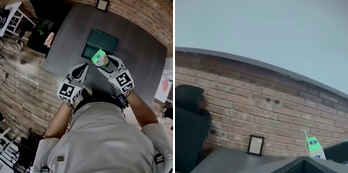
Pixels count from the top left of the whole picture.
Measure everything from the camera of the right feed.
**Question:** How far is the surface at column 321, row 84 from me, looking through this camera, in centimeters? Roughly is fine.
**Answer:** 64 centimeters

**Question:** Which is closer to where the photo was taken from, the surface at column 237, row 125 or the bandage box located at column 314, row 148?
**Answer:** the bandage box located at column 314, row 148

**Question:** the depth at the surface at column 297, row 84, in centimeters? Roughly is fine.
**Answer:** 76 centimeters

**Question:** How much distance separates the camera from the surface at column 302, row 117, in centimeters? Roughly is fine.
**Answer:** 70 centimeters

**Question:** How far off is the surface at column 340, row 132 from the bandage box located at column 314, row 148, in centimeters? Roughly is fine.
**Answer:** 93 centimeters

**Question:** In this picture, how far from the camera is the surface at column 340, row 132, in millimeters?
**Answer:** 621 millimeters

